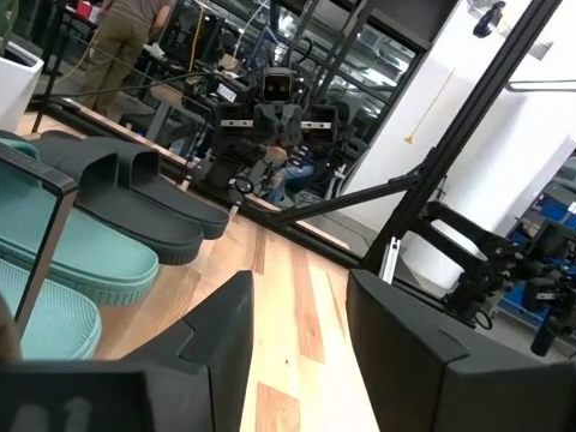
fingertips to the strap located at (x=115, y=168) along approach axis: 31 centimeters
lateral correction for the strap located at (x=115, y=168): left
